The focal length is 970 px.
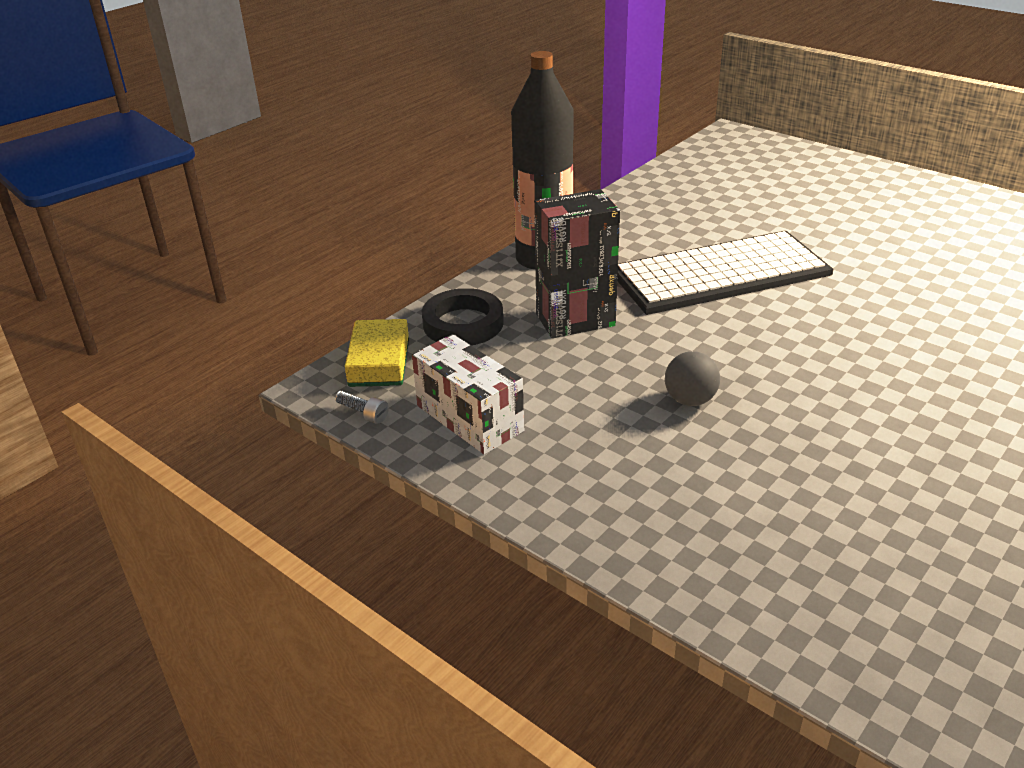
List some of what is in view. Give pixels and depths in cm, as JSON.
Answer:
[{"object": "bolt", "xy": [369, 407], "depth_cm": 116.2}, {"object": "keyboard", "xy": [719, 271], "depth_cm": 141.5}]

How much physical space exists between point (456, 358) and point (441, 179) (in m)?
2.367

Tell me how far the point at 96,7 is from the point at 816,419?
2.280 metres

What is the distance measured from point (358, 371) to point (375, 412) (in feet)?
0.291

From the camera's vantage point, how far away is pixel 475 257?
2944 millimetres

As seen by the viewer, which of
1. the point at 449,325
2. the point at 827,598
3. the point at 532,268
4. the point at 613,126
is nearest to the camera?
the point at 827,598

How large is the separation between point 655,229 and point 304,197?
2.032 meters

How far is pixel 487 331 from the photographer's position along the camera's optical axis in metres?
1.309

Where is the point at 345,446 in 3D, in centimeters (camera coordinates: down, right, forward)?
(7.4, -19.8, 115.0)

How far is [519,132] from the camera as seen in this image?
4.438ft

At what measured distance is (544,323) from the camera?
1.334 metres

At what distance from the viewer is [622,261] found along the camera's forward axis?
58.32 inches

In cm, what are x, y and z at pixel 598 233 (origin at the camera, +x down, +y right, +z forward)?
(-19.3, 11.1, 124.2)

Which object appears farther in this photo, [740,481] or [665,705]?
[665,705]

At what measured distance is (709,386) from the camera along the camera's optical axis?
115.0cm

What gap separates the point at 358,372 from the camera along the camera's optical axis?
1227mm

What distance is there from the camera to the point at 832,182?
5.517 ft

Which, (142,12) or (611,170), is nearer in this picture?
(611,170)
